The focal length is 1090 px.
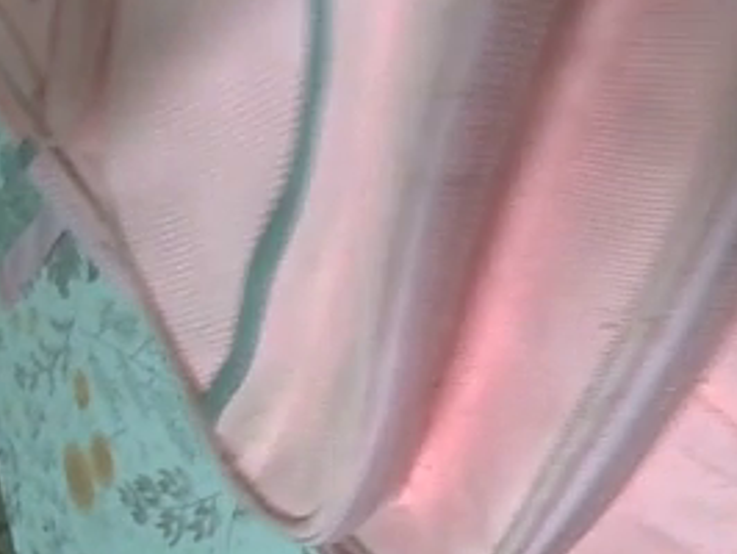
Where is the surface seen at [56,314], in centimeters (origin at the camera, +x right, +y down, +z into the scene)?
(-16.2, 2.0, 61.1)

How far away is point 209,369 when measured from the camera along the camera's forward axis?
272 millimetres

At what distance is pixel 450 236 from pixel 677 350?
0.04 meters

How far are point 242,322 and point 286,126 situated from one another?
5.4cm

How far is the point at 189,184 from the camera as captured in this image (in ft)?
0.86

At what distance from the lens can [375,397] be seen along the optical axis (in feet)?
0.64

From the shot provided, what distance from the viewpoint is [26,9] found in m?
0.35

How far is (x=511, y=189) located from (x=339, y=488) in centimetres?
8.8

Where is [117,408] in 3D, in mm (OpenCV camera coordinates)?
(-120, 65, 562)

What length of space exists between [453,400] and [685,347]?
2.27 inches

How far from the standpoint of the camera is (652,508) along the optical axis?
181 millimetres

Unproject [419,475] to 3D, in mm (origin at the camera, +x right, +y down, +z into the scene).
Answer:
(11, 40, 220)

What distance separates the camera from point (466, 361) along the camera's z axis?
19.0cm

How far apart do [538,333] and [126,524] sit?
444 mm

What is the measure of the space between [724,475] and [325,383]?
0.08 meters

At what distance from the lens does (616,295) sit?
0.499 ft

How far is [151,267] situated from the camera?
0.29 meters

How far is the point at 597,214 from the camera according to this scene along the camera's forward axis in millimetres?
151
